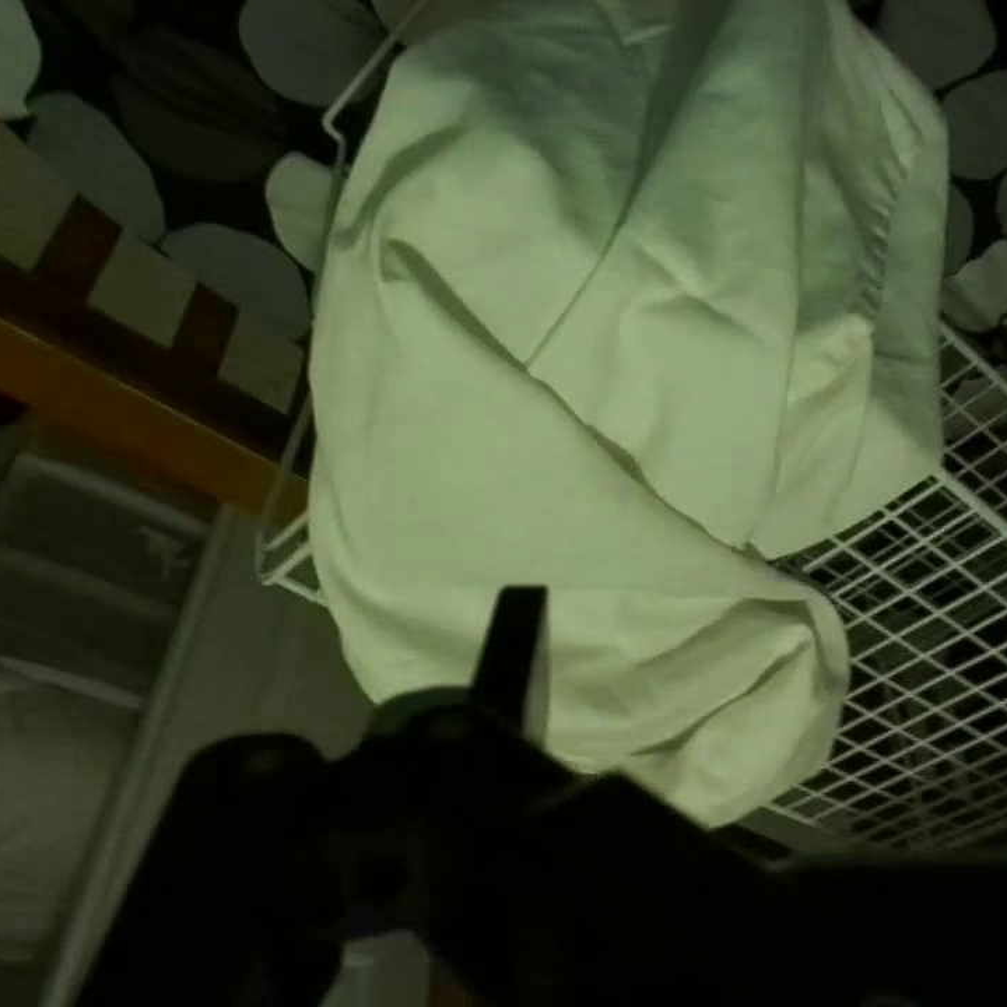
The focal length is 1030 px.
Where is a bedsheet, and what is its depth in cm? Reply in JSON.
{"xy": [593, 378], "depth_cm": 36.1}
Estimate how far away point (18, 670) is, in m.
1.600
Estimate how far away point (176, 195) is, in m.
0.710
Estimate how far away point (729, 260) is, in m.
0.362
